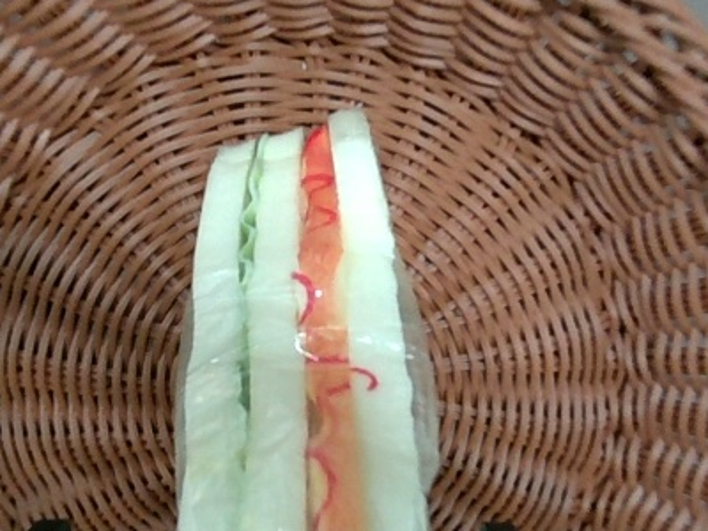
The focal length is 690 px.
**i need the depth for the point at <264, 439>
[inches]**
5.2 inches

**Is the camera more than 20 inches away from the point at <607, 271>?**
No

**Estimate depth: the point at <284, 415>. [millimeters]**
135 millimeters

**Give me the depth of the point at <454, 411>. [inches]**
8.9 inches

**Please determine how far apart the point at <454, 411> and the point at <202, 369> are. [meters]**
0.108 meters

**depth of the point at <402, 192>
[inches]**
8.7 inches

